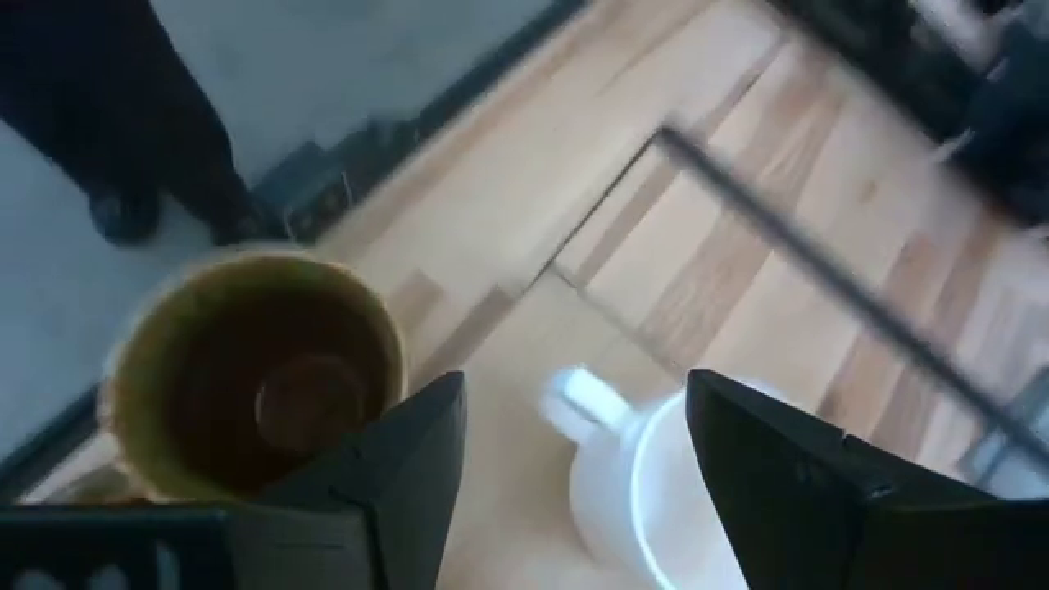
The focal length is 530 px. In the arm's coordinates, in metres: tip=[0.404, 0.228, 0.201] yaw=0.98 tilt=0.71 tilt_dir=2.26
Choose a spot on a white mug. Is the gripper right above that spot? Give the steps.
White mug: pixel (666, 482)
Going straight down, the gripper lands at: (455, 439)
Offset right in the picture ≈ 0.064 m
Offset up in the picture ≈ -0.021 m
Picture right, in the arm's axes = (cos(yaw), sin(yaw)) = (cos(0.98), sin(0.98)) = (0.557, 0.830)
Picture up, in the arm's axes = (-sin(yaw), cos(yaw)) = (-0.830, 0.557)
Move = offset right × picture right + offset up × picture up = 0.064 × (0.557, 0.830) + (-0.021) × (-0.830, 0.557) = (0.053, 0.041) m
New position = tip + move = (0.404, 0.228) + (0.053, 0.041) = (0.457, 0.269) m
Length of the move = √(0.053² + 0.041²) = 0.067 m
Lined up (within 0.02 m)? 0.067 ≥ 0.02, so no
